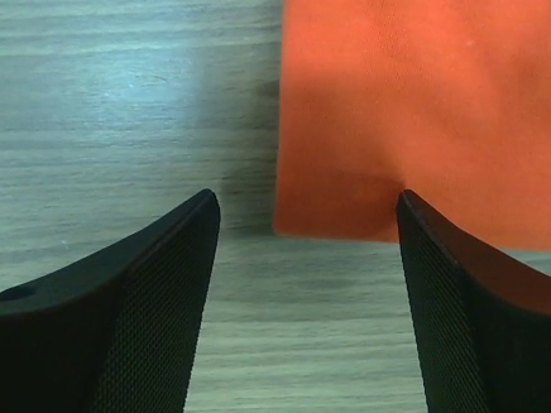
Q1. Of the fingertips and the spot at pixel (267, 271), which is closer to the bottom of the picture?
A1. the spot at pixel (267, 271)

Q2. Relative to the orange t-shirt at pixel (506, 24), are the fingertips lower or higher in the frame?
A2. lower

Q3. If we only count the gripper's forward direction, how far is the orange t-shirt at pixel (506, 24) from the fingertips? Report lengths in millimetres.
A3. 30 mm

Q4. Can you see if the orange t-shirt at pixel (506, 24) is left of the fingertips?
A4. no

